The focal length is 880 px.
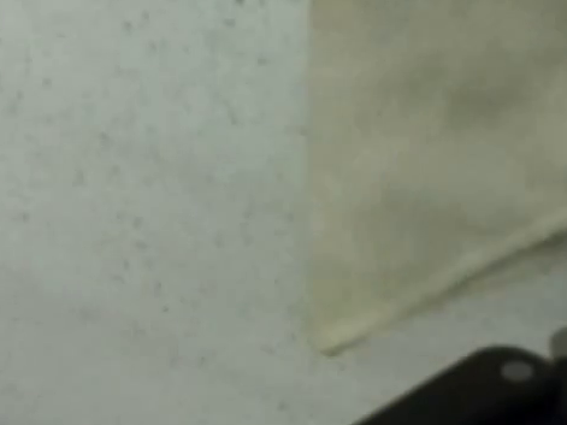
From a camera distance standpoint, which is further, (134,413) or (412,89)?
(134,413)

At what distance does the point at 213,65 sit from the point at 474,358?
106mm

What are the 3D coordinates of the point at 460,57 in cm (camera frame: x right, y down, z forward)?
(3.6, -3.2, 17.6)

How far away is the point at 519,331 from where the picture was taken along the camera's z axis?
0.762ft

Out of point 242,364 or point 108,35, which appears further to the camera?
point 242,364

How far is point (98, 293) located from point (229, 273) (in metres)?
0.049

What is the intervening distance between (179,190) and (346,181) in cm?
4.7

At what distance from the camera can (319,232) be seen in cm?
23.1

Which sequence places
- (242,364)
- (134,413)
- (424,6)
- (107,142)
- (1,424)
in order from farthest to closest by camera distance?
(1,424) > (134,413) > (242,364) > (107,142) > (424,6)

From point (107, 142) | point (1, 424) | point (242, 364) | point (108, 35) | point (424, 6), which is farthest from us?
point (1, 424)

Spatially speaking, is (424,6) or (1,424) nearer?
(424,6)

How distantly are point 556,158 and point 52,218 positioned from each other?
0.474ft

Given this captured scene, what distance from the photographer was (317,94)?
19.7 cm

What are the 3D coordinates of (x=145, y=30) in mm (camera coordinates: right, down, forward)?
(-29, -40, 202)

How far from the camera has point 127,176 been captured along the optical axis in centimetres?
24.0

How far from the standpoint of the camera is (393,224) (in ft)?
0.719

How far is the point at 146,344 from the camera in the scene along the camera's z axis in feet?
0.973

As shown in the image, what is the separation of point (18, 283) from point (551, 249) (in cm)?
16.8

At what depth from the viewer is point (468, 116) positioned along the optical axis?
0.186 m

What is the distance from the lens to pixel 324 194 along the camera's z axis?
22.0 centimetres

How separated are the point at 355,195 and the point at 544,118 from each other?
0.178 feet

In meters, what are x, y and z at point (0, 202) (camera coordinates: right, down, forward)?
(-0.076, -0.003, 0.266)

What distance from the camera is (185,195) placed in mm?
237
